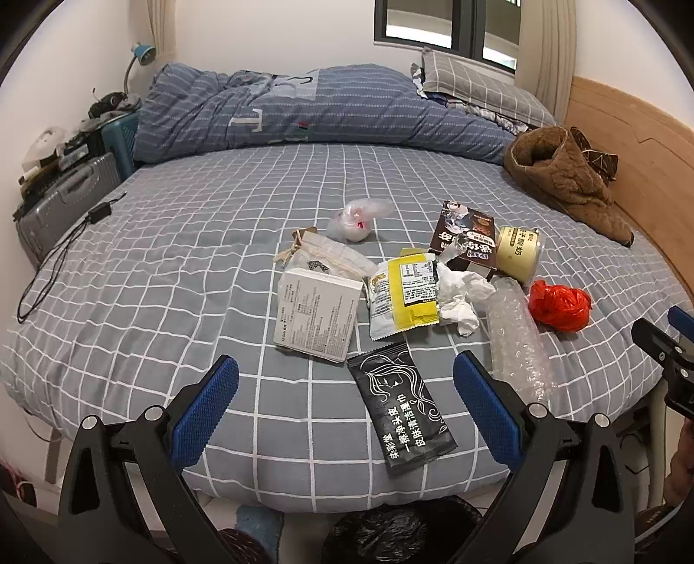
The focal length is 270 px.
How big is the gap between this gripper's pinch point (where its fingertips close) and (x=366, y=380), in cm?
11.0

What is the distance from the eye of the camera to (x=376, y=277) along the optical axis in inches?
12.14

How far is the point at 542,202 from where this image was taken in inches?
23.68

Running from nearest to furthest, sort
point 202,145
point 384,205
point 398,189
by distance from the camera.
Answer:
point 384,205 → point 398,189 → point 202,145

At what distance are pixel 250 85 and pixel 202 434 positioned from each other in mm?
1121

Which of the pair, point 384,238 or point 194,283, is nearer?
point 194,283

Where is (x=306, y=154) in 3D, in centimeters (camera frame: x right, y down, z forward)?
(-11.6, -40.5, 75.2)

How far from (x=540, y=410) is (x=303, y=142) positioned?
0.975 metres

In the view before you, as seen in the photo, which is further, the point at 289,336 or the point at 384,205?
the point at 384,205

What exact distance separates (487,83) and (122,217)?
1.336 metres

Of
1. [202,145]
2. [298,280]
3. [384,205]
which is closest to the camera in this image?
[298,280]

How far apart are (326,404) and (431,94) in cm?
104.3

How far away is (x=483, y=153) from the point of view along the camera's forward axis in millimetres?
815

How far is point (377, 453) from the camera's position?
0.621ft

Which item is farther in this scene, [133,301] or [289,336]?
[133,301]

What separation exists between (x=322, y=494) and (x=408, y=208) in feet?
1.556

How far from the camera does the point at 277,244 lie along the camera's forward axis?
0.379 m

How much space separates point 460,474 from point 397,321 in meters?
0.165

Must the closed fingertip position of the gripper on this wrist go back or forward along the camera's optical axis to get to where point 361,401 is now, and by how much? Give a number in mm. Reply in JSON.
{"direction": "forward", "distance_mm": 87}

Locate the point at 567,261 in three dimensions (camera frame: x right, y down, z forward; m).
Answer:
(0.441, -0.047, 0.389)

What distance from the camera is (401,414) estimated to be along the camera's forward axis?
20.4 centimetres

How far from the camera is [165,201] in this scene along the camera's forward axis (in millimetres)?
519

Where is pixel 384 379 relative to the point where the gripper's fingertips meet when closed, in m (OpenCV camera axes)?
(0.036, 0.049, 0.096)

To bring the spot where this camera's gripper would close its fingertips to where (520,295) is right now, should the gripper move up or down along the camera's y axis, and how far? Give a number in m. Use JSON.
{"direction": "up", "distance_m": 0.024}

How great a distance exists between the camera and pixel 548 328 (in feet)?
0.893

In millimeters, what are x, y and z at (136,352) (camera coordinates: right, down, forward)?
(-234, 75, 227)

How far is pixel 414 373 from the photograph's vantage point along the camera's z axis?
23.1 cm
